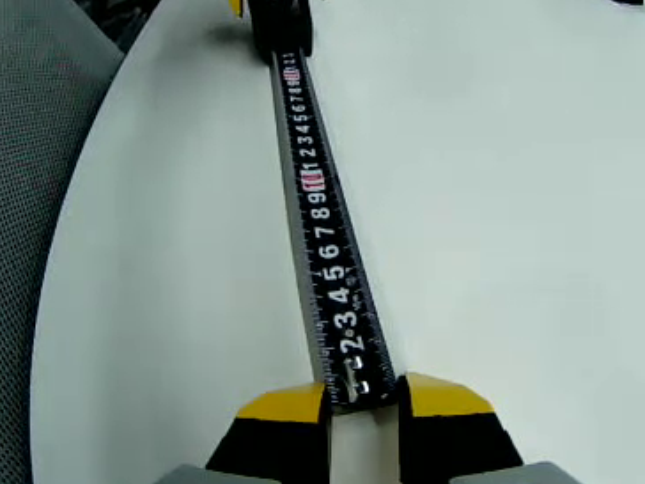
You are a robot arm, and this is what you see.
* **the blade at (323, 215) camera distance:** 16.2 cm
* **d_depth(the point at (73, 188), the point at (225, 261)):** 4.8 cm
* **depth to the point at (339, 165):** 19.2 cm
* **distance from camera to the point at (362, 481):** 11.2 cm
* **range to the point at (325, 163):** 18.0 cm
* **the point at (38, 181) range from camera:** 22.4 cm
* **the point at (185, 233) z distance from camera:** 18.2 cm
